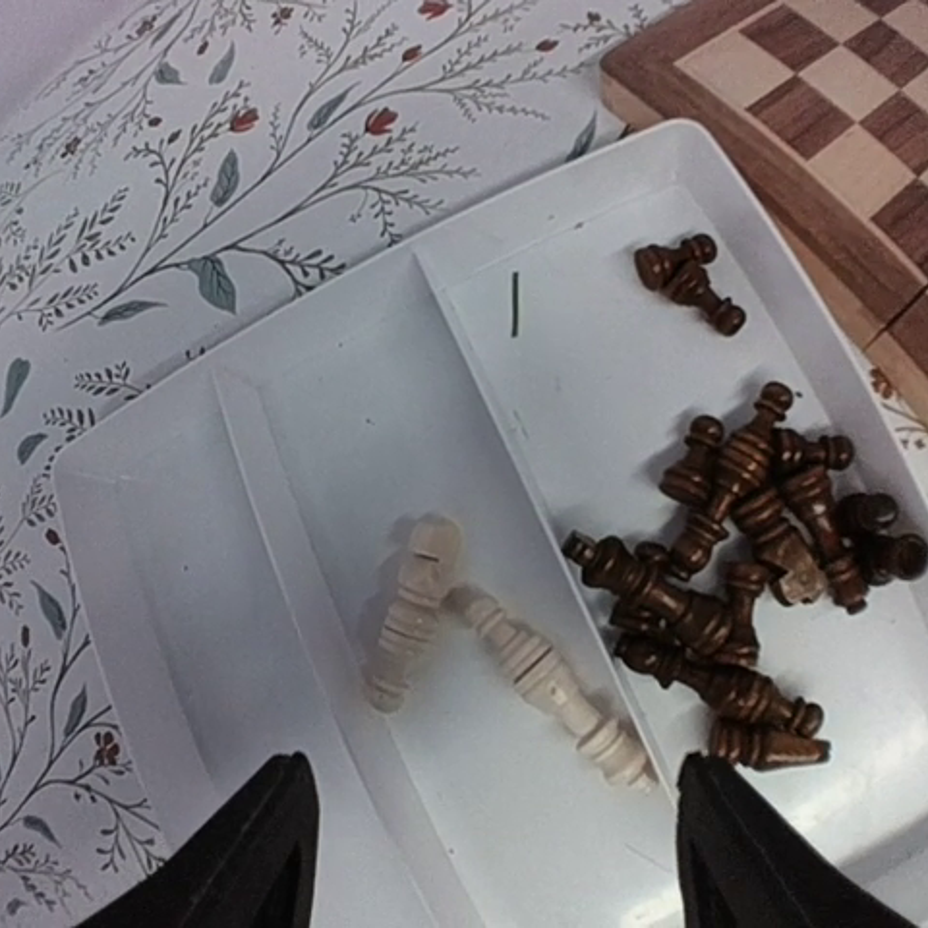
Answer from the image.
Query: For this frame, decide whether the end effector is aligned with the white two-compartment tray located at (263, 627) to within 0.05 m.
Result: No.
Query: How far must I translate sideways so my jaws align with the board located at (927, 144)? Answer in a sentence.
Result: The sideways correction needed to align the end effector with the board is 0.157 m to the right.
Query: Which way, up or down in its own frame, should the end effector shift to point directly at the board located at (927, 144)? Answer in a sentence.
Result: For pointing at the board located at (927, 144), the required vertical shift in the gripper's own frame is up.
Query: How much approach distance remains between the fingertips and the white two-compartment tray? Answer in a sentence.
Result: The along-axis distance from the fingertips to the white two-compartment tray works out to 0.112 m.
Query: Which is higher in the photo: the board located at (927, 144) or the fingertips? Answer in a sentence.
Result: The board located at (927, 144) is higher in the photo.
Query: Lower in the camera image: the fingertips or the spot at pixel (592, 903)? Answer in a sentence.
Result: In the camera image, the spot at pixel (592, 903) appears lower than the fingertips.
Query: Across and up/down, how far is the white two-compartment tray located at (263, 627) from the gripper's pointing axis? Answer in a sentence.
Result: To line the gripper up with the white two-compartment tray located at (263, 627) in its own frame, it should move 0.084 m to the left and 0.064 m down.
